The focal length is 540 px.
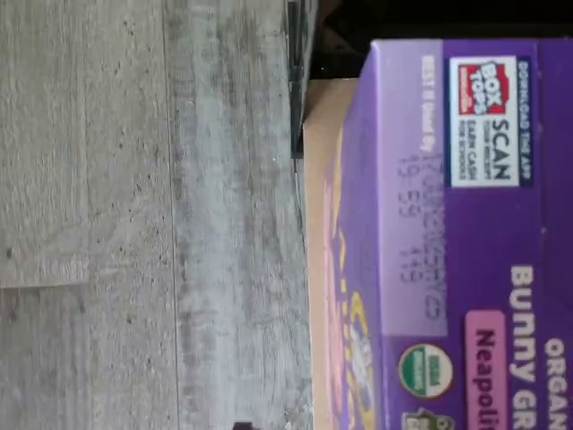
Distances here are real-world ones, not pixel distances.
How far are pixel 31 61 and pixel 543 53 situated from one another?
36.5cm

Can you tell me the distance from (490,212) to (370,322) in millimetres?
34

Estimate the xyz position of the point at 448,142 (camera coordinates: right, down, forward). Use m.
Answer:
(0.029, -0.016, 0.103)

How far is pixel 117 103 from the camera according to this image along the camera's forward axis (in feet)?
1.236

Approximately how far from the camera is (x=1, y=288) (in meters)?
0.366

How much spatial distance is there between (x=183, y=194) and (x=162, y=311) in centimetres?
8.1

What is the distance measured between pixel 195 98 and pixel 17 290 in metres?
0.178

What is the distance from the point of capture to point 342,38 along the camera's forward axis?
0.850 feet

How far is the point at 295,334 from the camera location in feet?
1.222

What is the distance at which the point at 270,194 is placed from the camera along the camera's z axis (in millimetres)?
377

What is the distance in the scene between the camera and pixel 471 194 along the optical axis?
102 millimetres

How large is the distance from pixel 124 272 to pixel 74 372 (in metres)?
0.073

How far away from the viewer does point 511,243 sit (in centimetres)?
10.1

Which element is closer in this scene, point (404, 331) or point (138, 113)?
point (404, 331)

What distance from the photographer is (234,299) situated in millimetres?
372

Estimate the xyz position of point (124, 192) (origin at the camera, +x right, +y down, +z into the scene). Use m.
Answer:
(-0.117, -0.022, 0.373)

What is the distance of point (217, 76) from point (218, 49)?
0.063 feet

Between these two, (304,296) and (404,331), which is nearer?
(404,331)

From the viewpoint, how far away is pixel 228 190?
376 millimetres

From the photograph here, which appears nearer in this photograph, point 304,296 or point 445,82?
point 445,82

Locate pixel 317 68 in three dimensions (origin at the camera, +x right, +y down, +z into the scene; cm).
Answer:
(1.3, -8.7, 30.1)
